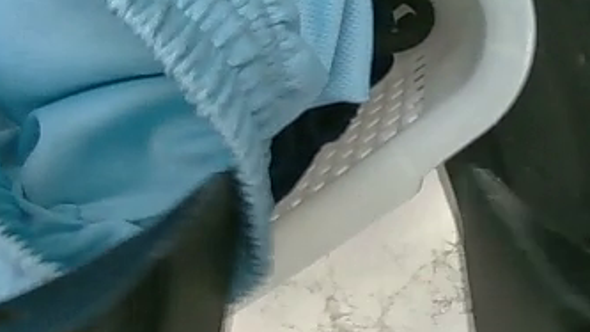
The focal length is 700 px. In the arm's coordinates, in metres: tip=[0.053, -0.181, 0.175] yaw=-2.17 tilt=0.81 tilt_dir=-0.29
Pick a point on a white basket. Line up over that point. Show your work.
White basket: at (445, 91)
Going straight down, the gripper lands at: (416, 135)
Error right in the image ≈ 0.007 m
Error up in the image ≈ 0.013 m
Image right, in the arm's axes = (cos(yaw), sin(yaw)) = (cos(-2.17), sin(-2.17)) = (-0.564, -0.826)
Image up, in the arm's axes = (-sin(yaw), cos(yaw)) = (0.826, -0.564)
Move = error right × image right + error up × image up = 0.007 × (-0.564, -0.826) + 0.013 × (0.826, -0.564) = (0.007, -0.013) m
Target = tip + move = (0.053, -0.181) + (0.007, -0.013) = (0.060, -0.194) m
Length of the move = √(0.007² + (-0.013)²) = 0.015 m
Lined up to begin with (within 0.02 m)? 0.015 < 0.02, so yes
